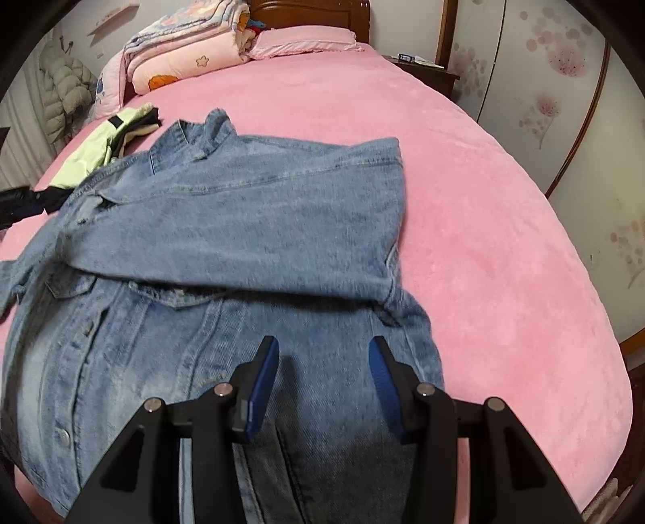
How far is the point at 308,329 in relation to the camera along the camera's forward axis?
0.483 feet

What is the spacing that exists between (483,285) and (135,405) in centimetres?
26.8

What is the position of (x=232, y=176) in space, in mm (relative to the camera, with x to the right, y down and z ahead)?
(-103, -117, 253)

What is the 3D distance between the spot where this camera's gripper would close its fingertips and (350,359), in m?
0.018

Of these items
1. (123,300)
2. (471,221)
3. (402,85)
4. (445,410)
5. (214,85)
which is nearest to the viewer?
(445,410)

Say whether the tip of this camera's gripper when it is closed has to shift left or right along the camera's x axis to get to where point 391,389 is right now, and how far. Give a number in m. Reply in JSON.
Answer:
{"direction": "right", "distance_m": 0.024}

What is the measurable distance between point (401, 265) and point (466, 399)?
0.345ft

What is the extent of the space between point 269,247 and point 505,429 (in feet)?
0.585

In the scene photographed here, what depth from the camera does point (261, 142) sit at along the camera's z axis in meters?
0.298

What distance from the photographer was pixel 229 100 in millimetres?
441

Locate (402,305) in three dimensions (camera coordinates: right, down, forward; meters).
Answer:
(0.047, 0.016, 0.141)

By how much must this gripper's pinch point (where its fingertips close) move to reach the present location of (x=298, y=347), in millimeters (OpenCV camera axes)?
(-15, 4, 11)

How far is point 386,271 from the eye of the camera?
151mm

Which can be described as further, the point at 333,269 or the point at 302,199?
the point at 302,199

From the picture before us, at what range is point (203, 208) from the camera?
0.225 m

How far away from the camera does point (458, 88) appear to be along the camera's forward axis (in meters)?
1.135

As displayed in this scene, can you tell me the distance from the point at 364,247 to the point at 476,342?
104 millimetres

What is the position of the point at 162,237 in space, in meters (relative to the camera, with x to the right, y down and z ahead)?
(-0.152, -0.039, 0.197)

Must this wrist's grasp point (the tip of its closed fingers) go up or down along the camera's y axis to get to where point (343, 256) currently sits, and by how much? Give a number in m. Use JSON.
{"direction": "up", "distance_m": 0.051}

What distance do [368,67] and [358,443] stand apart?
0.996m

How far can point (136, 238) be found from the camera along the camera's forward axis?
0.645ft

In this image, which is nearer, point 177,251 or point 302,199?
point 177,251

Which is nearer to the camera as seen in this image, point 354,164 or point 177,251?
point 177,251

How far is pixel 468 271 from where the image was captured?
173 mm

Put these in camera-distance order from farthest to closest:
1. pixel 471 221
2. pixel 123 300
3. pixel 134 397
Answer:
pixel 471 221 > pixel 123 300 > pixel 134 397

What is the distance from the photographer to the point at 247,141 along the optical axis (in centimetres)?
30.1

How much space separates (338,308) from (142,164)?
38.9 centimetres
